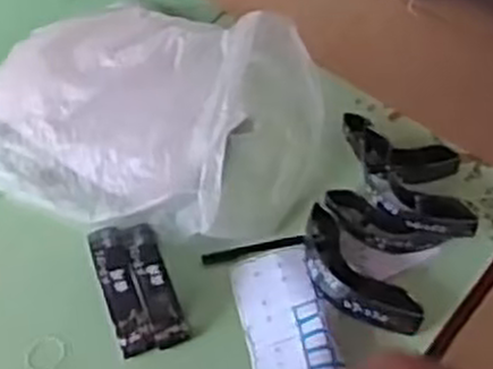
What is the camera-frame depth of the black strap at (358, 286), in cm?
96.8
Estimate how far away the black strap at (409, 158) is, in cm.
107.9
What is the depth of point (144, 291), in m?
0.949
